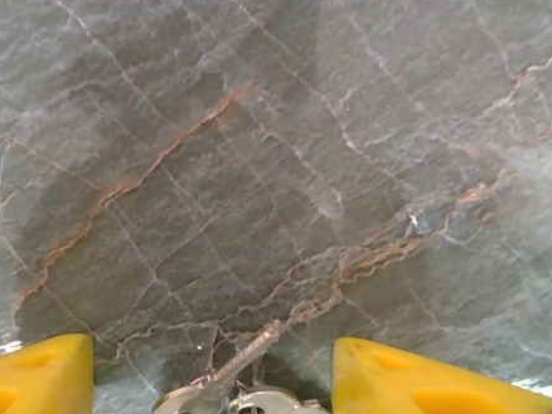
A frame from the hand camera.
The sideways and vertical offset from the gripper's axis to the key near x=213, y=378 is 0.0 cm left and 0.4 cm down.
